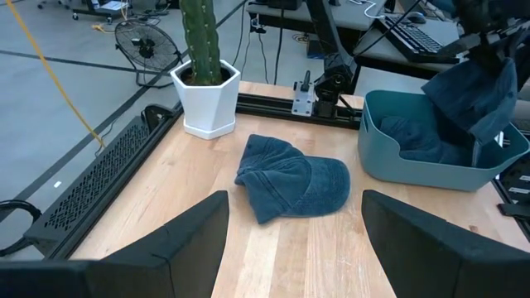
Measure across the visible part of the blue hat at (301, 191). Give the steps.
Real size ≈ 19.9 cm
Edges: (238, 171), (341, 205)
Size in pixels = sqrt((341 - 238)^2 + (205 - 171)^2) = 108 px
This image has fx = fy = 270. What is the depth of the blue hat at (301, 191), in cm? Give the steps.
Distance from the camera = focal length * real size / size in pixels = 270 * 19.9 / 108 = 49.8 cm
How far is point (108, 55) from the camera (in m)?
3.096
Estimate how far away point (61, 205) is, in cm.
46.3
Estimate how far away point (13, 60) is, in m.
2.879
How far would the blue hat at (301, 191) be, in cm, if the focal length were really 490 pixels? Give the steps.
Distance from the camera = focal length * real size / size in pixels = 490 * 19.9 / 108 = 90.3 cm
